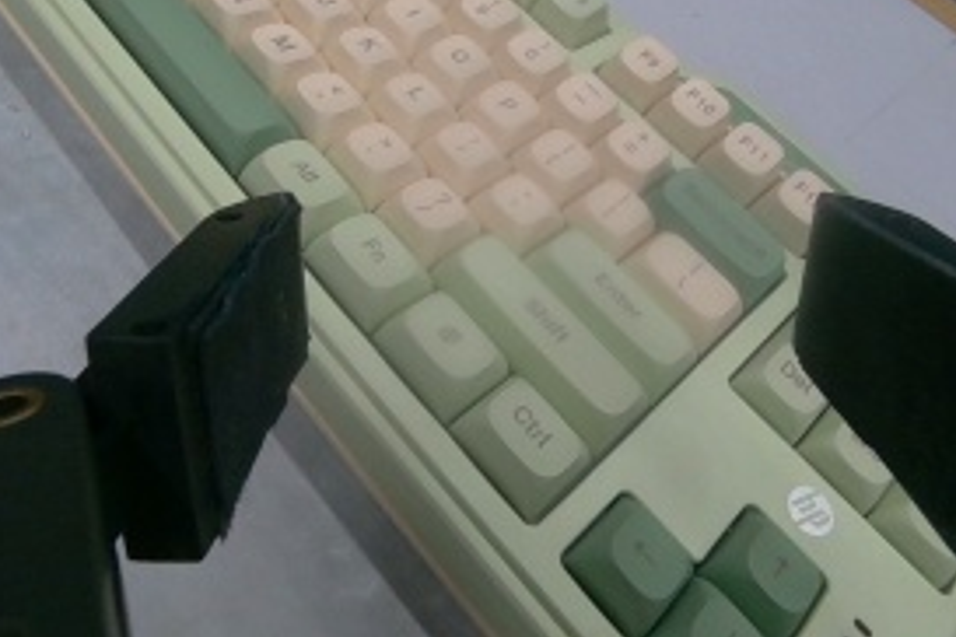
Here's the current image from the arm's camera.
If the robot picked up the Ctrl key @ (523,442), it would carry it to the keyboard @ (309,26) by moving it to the left in the frame.
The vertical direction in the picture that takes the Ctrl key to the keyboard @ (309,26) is up.
